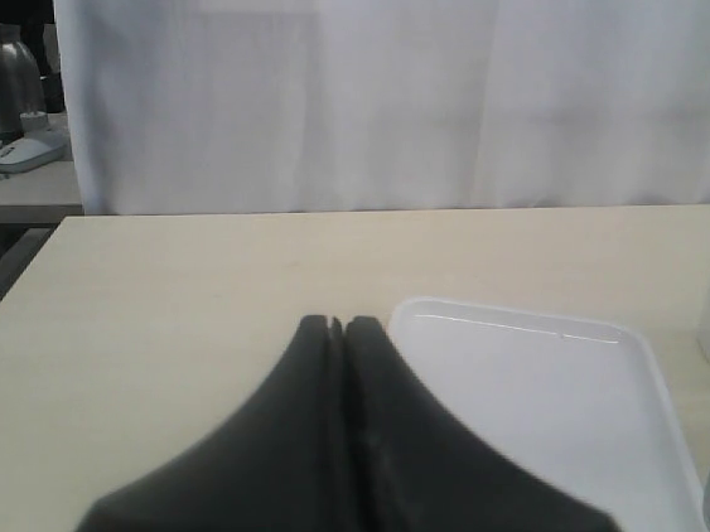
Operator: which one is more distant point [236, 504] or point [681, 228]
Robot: point [681, 228]
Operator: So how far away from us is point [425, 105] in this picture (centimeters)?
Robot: 65.3 cm
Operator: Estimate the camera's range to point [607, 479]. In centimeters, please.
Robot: 38.5 cm
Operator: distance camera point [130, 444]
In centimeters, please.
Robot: 40.7 cm
